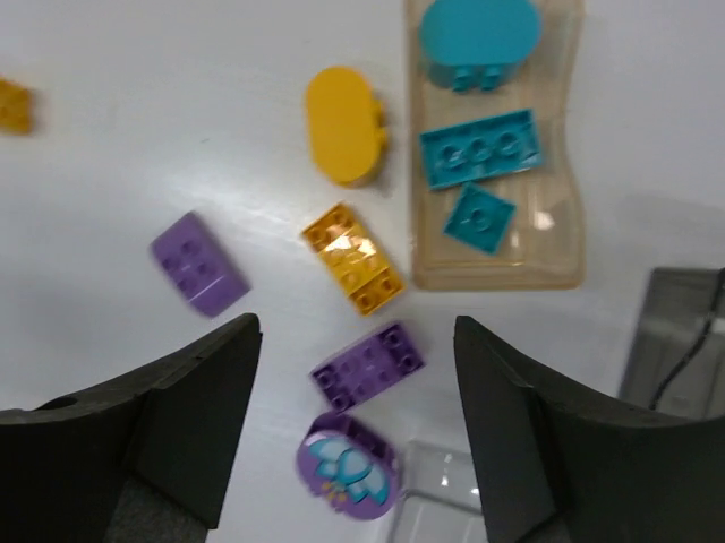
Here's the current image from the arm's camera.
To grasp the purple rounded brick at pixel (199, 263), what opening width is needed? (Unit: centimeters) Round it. 4 centimeters
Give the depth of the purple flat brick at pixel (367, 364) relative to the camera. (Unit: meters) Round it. 0.26 meters
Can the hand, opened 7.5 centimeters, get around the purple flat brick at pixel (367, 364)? Yep
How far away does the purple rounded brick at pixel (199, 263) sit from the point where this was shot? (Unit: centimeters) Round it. 26 centimeters
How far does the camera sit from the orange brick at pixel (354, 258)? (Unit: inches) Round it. 10 inches
